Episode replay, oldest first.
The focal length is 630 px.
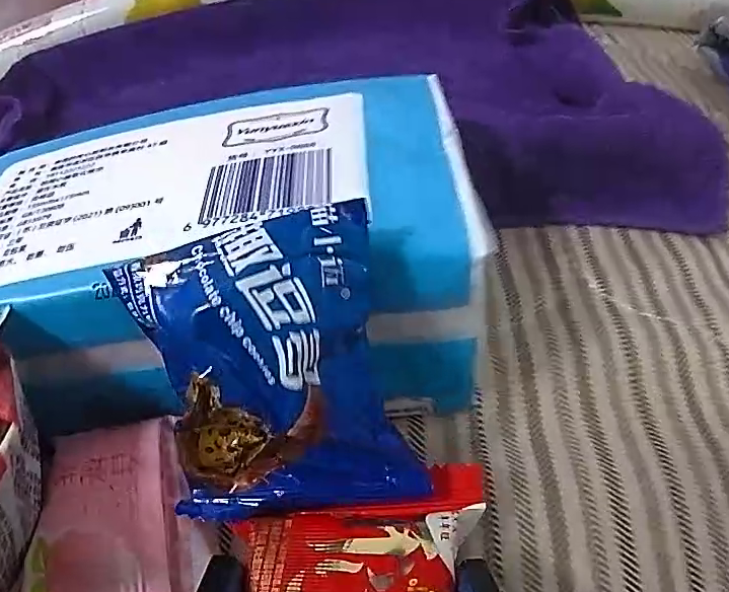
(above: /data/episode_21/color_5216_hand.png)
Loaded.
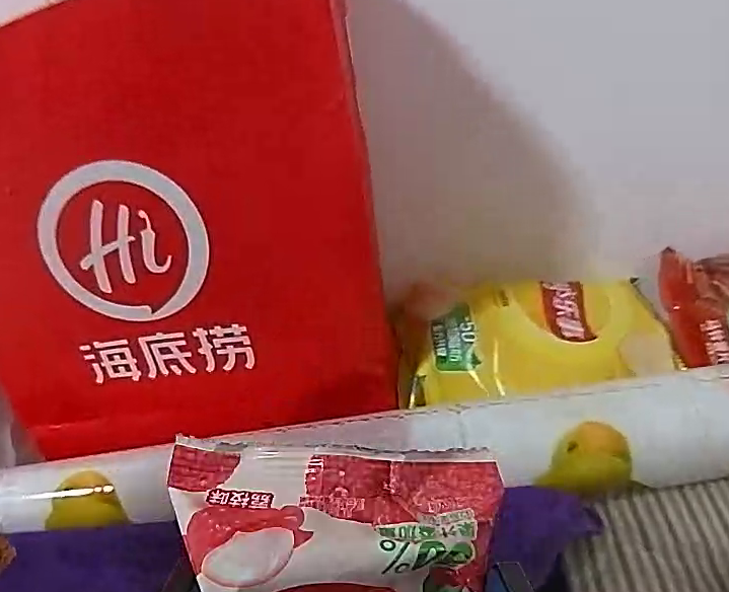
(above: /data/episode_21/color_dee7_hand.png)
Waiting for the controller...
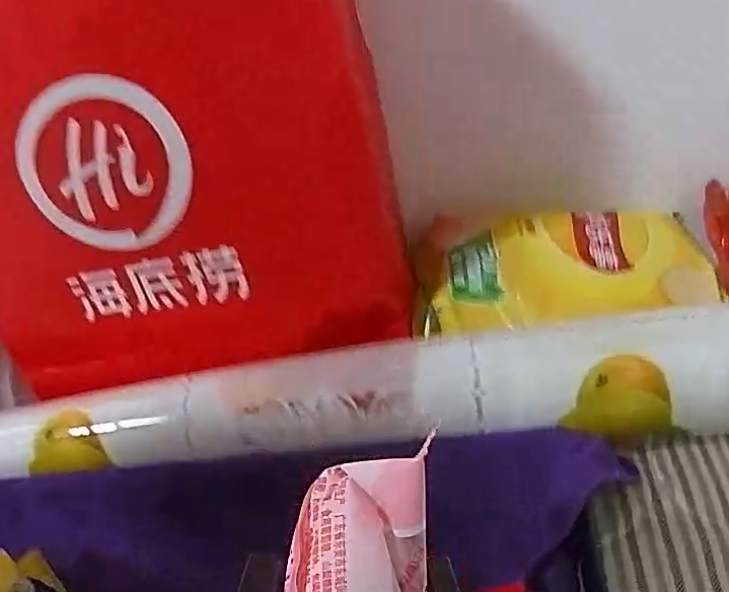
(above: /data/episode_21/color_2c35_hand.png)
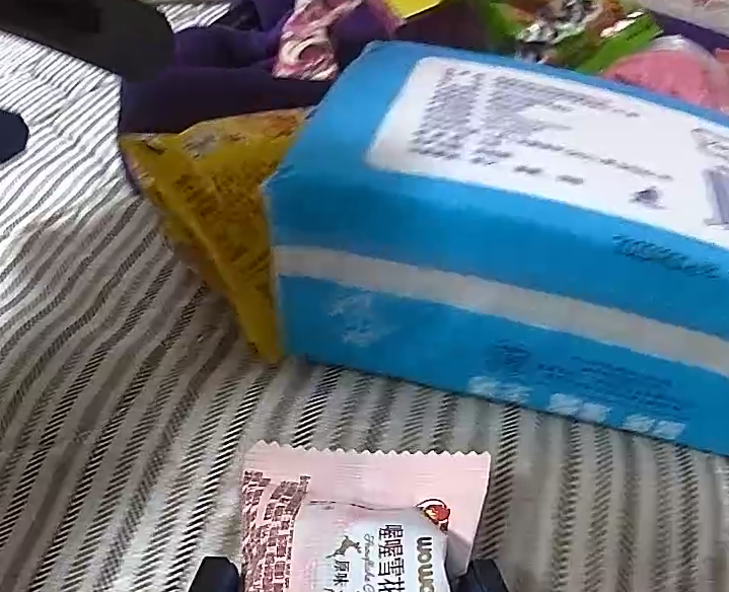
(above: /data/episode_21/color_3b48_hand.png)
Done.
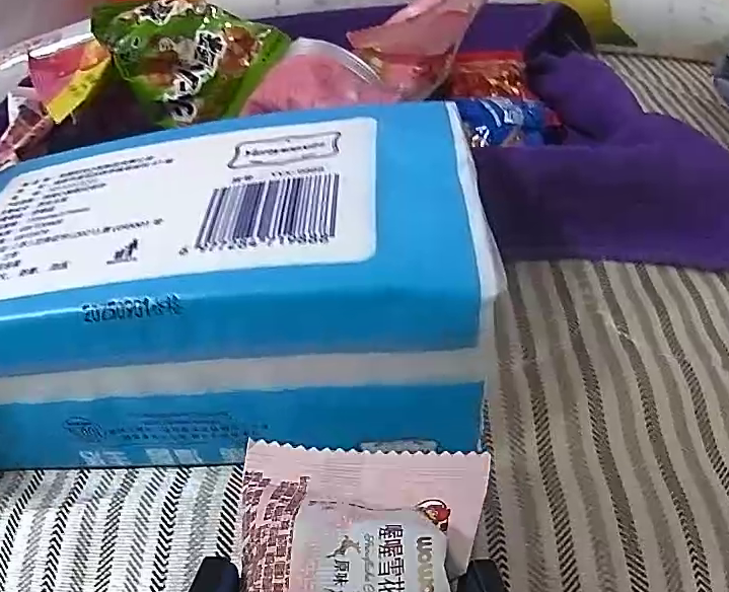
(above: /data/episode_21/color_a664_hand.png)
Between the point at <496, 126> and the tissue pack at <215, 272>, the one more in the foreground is the tissue pack at <215, 272>.
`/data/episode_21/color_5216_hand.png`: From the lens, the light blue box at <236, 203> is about 5.5 inches away.
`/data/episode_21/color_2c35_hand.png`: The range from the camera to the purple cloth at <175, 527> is 10.0 inches.
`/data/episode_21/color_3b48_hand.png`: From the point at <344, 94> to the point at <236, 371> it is 3.0 inches.
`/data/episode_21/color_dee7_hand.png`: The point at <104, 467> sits 11.1 inches from the camera.
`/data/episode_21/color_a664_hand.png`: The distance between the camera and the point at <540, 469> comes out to 5.8 inches.
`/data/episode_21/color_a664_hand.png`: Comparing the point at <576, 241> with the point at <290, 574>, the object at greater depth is the point at <576, 241>.
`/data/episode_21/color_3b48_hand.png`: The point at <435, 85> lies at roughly 6.1 inches from the camera.
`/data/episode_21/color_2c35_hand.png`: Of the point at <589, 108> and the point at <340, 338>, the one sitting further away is the point at <589, 108>.
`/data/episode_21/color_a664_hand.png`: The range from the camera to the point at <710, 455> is 5.7 inches.
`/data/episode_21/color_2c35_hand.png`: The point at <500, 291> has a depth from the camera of 12.1 inches.
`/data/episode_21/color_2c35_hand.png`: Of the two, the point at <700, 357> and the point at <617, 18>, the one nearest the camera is the point at <700, 357>.
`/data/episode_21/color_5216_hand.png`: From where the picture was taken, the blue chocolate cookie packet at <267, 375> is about 4.4 inches away.
